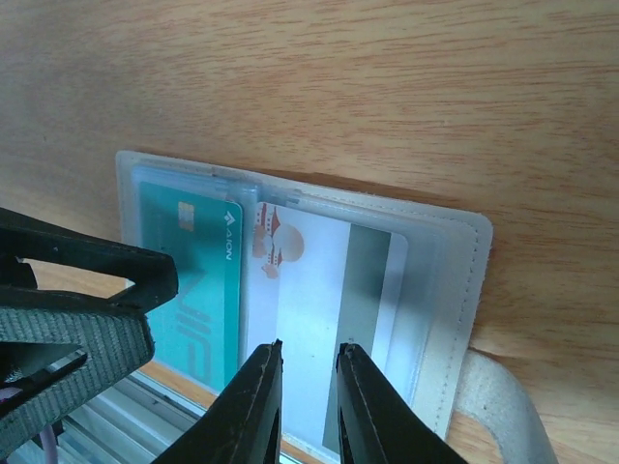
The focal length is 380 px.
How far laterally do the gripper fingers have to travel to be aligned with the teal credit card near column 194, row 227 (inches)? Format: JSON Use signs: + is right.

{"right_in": -1.7}

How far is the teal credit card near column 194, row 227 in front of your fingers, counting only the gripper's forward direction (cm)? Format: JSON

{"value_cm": 6.1}

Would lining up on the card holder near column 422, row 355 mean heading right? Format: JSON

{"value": true}

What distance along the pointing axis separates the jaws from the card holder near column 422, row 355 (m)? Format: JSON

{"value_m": 0.016}

